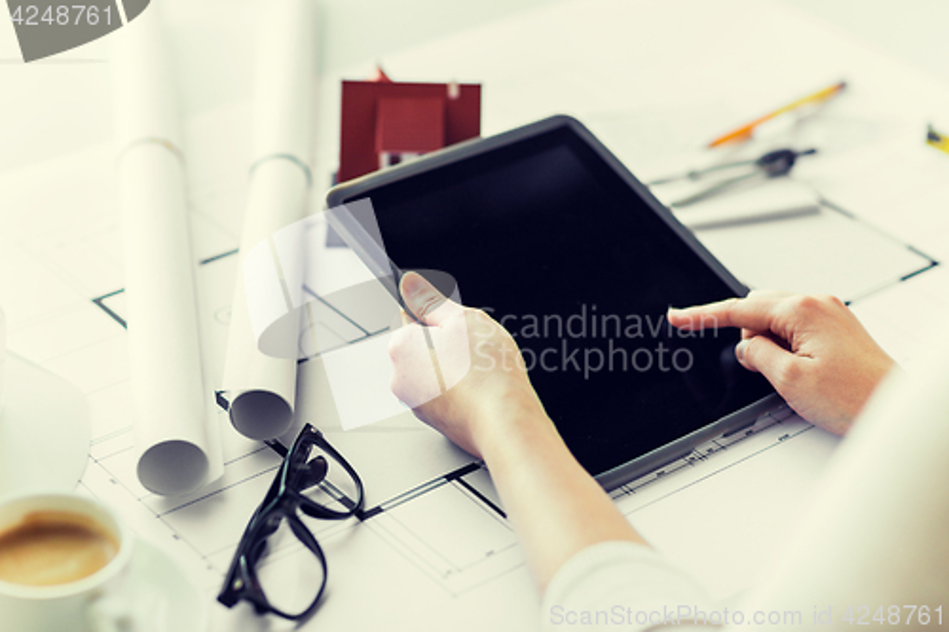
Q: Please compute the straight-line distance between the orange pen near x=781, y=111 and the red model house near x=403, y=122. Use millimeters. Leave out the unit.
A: 320
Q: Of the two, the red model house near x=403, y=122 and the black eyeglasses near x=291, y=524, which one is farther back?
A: red model house
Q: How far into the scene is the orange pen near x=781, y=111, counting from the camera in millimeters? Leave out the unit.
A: 1012
